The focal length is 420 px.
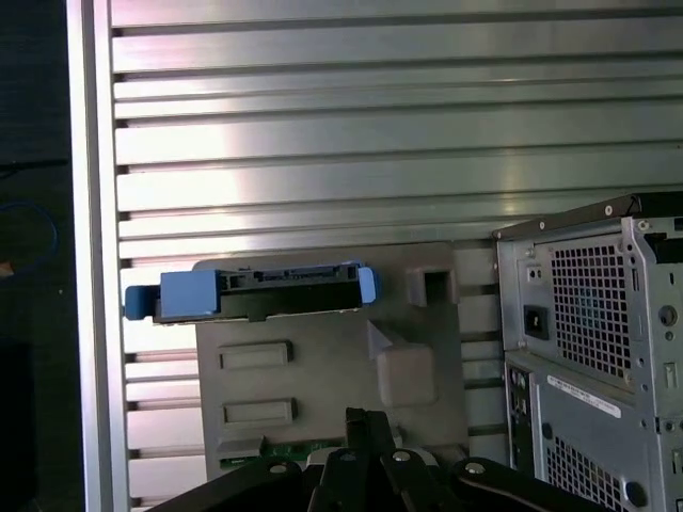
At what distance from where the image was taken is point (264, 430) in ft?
1.124

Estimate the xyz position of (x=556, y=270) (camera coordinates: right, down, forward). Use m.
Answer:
(0.148, 0.006, 0.289)

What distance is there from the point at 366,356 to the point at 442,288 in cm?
8.4

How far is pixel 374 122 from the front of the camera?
1.191 feet

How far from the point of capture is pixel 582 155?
0.368 metres

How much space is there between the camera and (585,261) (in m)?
0.258

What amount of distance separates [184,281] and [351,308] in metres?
0.079

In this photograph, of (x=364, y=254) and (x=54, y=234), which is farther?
(x=54, y=234)

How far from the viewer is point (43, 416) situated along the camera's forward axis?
1146 millimetres

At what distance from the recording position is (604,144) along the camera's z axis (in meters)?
0.371

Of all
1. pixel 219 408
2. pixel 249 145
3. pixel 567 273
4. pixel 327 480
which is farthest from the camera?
pixel 249 145

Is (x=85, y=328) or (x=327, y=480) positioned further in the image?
(x=85, y=328)

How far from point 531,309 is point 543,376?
56 millimetres

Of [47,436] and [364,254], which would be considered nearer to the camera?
[364,254]

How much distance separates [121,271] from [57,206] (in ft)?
3.412

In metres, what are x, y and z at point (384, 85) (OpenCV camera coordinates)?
(0.037, -0.152, 0.364)

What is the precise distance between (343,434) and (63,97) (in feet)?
4.318

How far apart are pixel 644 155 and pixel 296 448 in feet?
1.287

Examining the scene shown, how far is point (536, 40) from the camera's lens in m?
0.370

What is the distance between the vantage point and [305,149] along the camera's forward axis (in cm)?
36.0

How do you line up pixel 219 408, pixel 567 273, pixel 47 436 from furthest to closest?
pixel 47 436, pixel 219 408, pixel 567 273

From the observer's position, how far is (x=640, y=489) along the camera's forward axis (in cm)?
19.9

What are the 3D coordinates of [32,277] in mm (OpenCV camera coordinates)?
(-862, 47, 1162)
